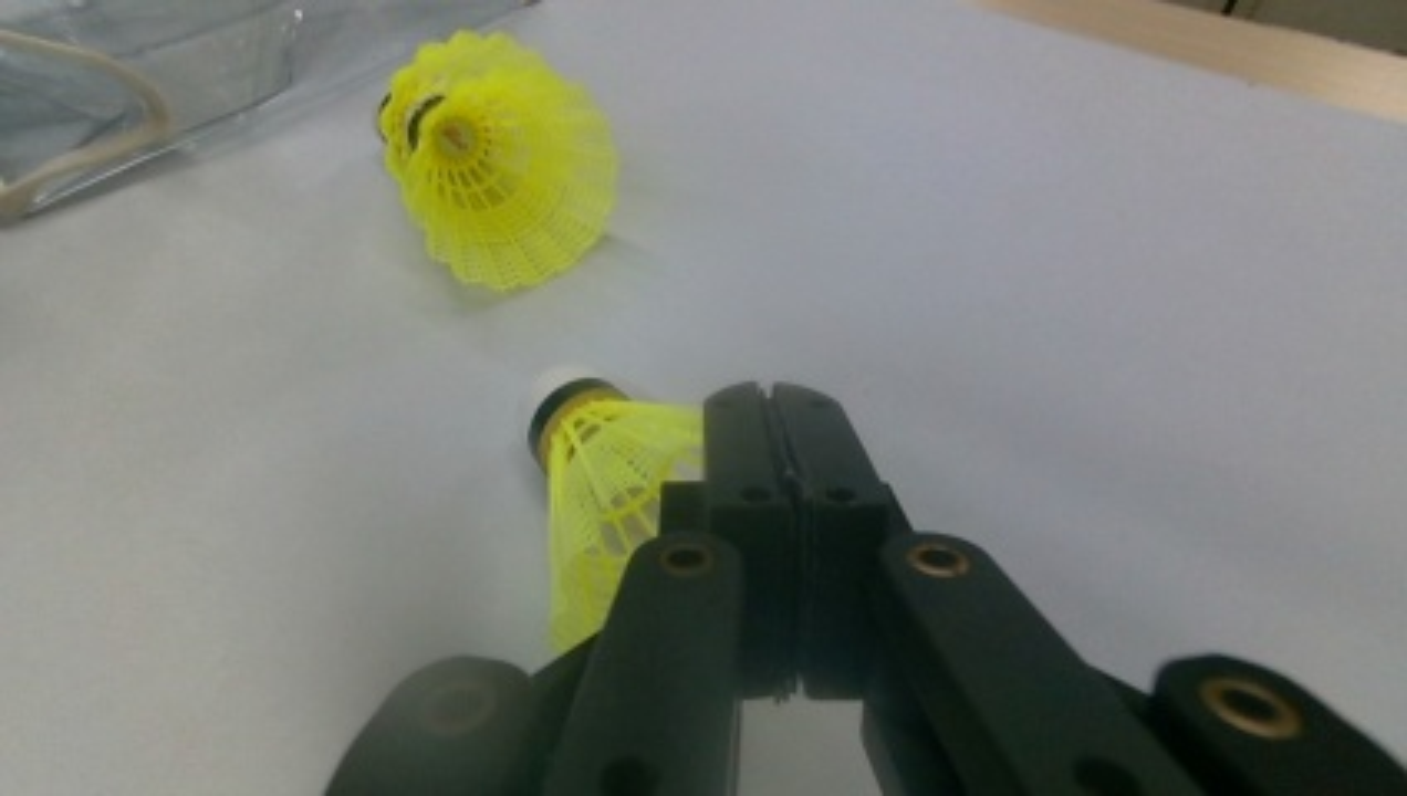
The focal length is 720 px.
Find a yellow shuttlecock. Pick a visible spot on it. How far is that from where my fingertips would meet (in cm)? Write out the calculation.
Where the fingertips would meet: pixel (759, 439), depth ≈ 11.2 cm
Yellow shuttlecock: pixel (496, 131), depth ≈ 24.1 cm
Forward = object depth − fingertip depth = 24.1 − 11.2 = 12.9 cm
Right of the fingertips ≈ -7.8 cm
Down from the fingertips ≈ -9.6 cm
Straight-line distance = √(forward² + right² + down²) = √(12.9² + (-7.8)² + (-9.6)²) = 17.9 cm
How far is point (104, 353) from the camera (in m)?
0.221
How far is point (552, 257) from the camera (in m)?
0.235
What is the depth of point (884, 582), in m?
0.070
